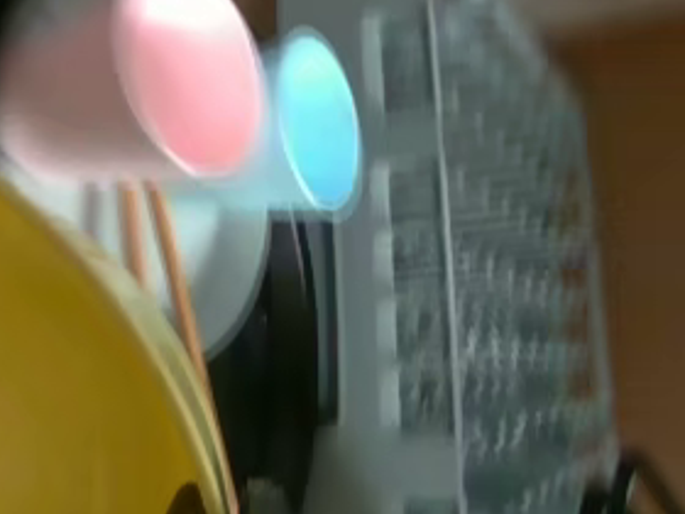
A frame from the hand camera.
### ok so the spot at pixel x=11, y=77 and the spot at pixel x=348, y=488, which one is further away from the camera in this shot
the spot at pixel x=348, y=488

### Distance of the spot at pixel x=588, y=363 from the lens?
about 919 mm

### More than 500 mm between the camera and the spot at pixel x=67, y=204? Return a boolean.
false

